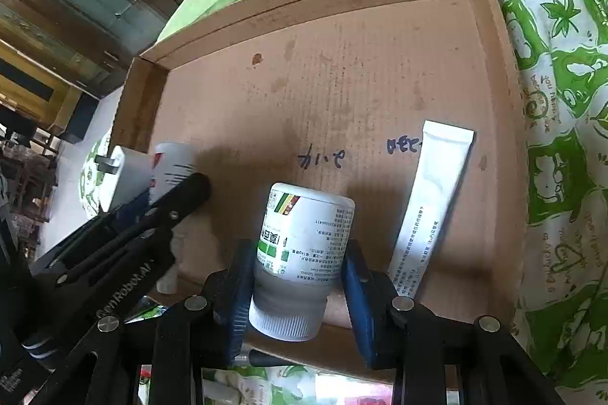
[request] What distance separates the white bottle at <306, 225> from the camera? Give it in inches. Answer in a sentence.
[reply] The range from the camera to the white bottle at <306, 225> is 3.8 in.
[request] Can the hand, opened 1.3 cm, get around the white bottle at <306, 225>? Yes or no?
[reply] no
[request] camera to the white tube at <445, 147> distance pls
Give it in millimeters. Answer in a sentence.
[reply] The white tube at <445, 147> is at a depth of 123 mm.
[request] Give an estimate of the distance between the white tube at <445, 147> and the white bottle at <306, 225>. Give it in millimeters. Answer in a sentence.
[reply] Measured in 3D, the distance from the white tube at <445, 147> to the white bottle at <306, 225> is 76 mm.
